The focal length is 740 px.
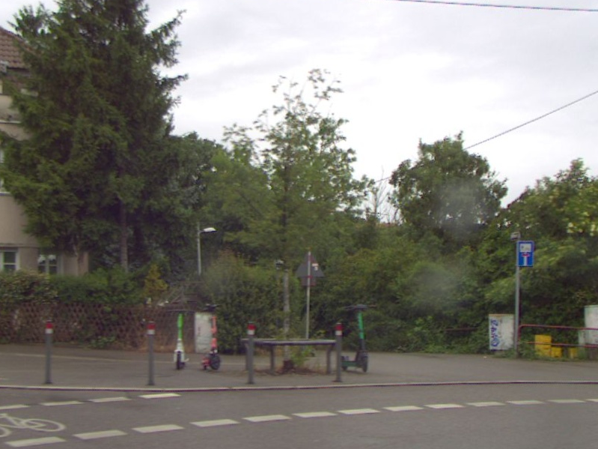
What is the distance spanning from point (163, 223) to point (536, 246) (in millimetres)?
10906

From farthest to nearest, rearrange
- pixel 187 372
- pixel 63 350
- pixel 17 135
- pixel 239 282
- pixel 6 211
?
1. pixel 6 211
2. pixel 17 135
3. pixel 239 282
4. pixel 63 350
5. pixel 187 372

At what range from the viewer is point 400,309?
2695 centimetres

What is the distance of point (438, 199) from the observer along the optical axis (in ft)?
117

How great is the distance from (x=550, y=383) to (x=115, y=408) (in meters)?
7.31

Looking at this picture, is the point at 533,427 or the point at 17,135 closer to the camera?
the point at 533,427

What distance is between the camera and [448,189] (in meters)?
34.4

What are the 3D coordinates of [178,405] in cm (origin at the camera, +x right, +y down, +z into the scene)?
(-145, 209, 862)

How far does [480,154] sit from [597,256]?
16740mm

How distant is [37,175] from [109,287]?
4.46 meters

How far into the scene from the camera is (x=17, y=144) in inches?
833

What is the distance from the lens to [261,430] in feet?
24.5

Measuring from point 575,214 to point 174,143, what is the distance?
11.5 metres

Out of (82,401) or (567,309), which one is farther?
(567,309)

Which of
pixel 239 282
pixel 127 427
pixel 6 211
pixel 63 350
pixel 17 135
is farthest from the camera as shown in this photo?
pixel 6 211

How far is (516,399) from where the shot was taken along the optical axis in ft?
33.8

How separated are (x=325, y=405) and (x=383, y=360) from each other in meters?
7.21

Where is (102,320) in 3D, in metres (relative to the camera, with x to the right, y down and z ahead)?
(-5.37, 2.50, 19.58)

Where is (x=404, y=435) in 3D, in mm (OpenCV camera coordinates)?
(1091, 2104, 7667)

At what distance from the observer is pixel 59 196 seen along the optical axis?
2076 cm

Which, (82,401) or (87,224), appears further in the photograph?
(87,224)

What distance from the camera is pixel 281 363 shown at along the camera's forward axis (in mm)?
13884

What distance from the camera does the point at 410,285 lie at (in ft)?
87.6
